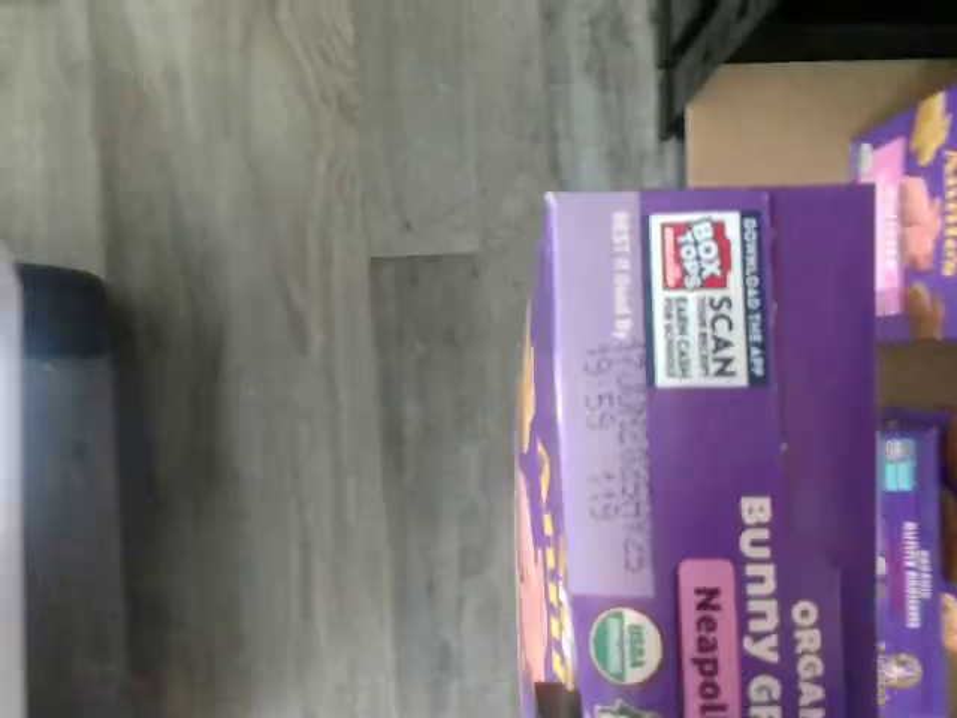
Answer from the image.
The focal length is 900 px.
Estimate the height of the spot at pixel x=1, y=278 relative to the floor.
24.5 cm
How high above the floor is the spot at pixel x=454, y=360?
0.0 cm
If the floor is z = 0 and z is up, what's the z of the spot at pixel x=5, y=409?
24.9 cm
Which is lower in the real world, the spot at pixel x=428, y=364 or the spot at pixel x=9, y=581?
the spot at pixel x=428, y=364
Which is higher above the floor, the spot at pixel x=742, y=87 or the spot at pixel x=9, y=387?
the spot at pixel x=9, y=387
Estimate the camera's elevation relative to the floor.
68.8 cm
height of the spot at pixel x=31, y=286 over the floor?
16.0 cm
